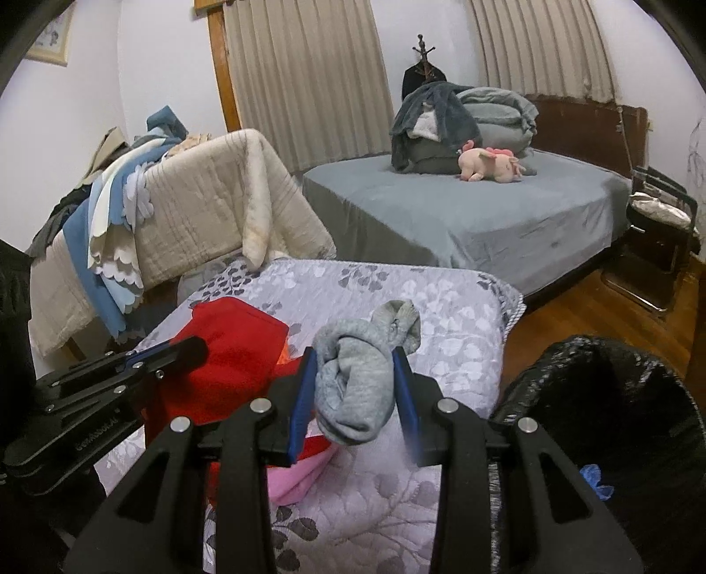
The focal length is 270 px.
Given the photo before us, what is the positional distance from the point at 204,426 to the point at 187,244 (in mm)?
606

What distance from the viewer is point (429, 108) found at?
1.13 m

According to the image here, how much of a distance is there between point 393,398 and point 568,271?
3.874 ft

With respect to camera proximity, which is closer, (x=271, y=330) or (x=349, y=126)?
(x=271, y=330)

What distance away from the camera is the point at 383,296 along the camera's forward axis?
0.40 m

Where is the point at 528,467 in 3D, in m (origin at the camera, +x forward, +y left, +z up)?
(0.046, -0.044, -0.045)

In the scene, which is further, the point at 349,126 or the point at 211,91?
the point at 349,126

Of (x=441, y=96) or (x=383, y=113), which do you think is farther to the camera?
(x=383, y=113)

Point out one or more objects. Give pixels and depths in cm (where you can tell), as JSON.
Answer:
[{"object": "quilt", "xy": [446, 322], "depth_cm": 32.4}, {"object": "black bag", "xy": [596, 398]}, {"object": "rolled grey sock", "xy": [353, 384], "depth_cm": 9.6}, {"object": "grey bed", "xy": [486, 221], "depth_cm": 67.8}, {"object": "red cloth", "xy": [238, 349], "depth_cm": 15.3}, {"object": "pink cloth", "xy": [296, 481], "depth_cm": 18.0}]

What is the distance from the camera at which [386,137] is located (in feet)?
8.00

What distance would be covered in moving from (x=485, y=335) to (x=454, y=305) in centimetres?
6.8

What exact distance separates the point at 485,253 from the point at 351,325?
68.3 centimetres

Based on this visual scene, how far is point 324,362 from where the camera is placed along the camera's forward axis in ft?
0.37

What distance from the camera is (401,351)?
0.11m

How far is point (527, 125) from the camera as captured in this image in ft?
3.10

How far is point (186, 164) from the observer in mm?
457

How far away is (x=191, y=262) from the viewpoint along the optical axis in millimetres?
566

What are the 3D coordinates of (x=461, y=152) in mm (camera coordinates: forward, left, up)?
(1106, -514, 655)
